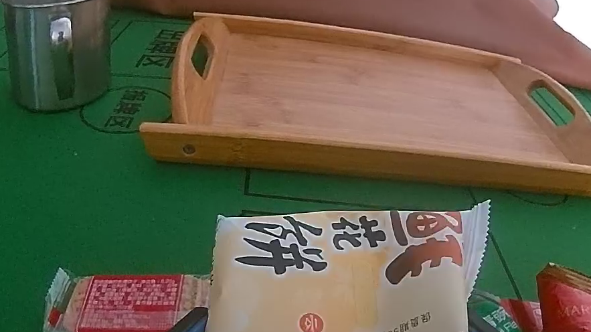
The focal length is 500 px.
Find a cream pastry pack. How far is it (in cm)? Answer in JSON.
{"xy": [345, 317], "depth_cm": 14.6}
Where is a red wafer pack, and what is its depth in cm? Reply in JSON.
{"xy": [124, 306], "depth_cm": 20.6}
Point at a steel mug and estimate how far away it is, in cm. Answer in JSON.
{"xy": [60, 41], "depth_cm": 29.0}
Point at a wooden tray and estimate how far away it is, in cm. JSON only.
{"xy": [377, 96], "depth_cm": 43.3}
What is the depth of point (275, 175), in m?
0.324
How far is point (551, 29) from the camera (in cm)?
61.6
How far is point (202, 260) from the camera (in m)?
0.253
